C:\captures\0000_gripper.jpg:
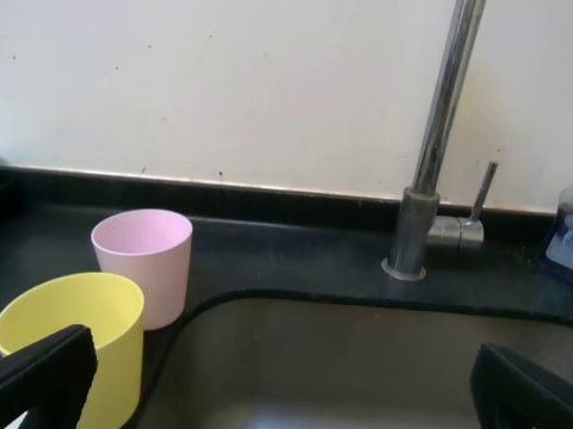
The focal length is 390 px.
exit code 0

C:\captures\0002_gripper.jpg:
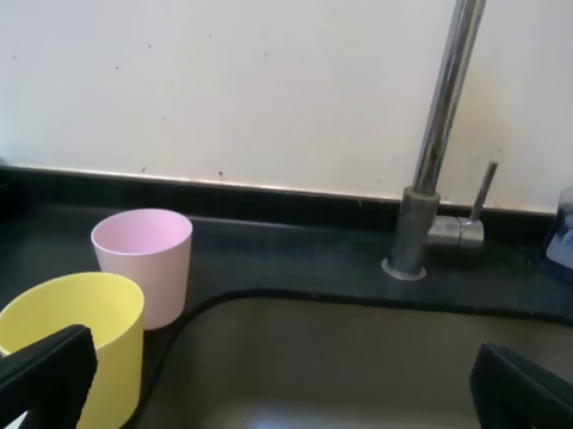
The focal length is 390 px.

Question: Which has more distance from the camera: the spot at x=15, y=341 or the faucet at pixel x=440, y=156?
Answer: The faucet at pixel x=440, y=156.

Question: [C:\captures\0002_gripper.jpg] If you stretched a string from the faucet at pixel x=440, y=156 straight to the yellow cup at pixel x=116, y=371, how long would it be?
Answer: 33.2 cm.

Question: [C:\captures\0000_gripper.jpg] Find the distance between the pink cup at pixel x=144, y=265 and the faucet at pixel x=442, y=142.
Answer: 29.2 cm.

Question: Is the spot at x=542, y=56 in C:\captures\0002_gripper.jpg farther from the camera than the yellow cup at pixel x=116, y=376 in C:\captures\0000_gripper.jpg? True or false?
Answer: True.

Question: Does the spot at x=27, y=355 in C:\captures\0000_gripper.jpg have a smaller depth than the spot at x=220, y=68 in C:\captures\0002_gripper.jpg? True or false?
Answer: True.

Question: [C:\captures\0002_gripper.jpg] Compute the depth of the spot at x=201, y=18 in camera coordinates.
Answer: 41.8 cm.

